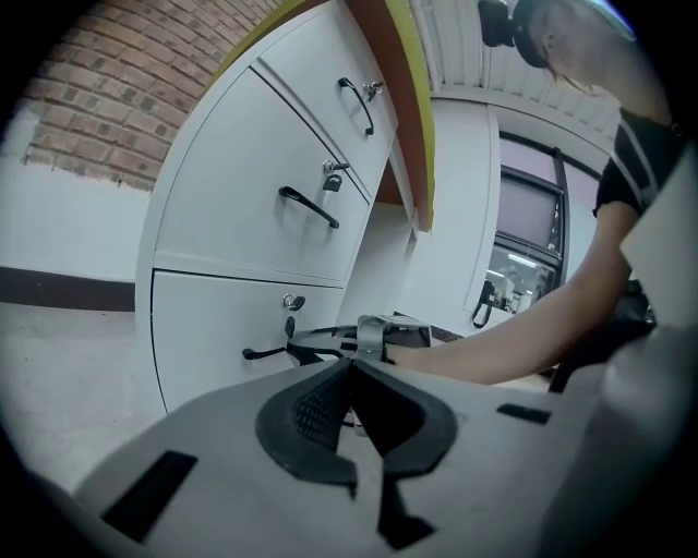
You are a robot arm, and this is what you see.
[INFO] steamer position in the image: Not in view.
[INFO] pixel of the handle: [266, 352]
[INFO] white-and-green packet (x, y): Not found.
[INFO] d(the surface at [461, 279], the surface at [428, 263]): 31 cm.
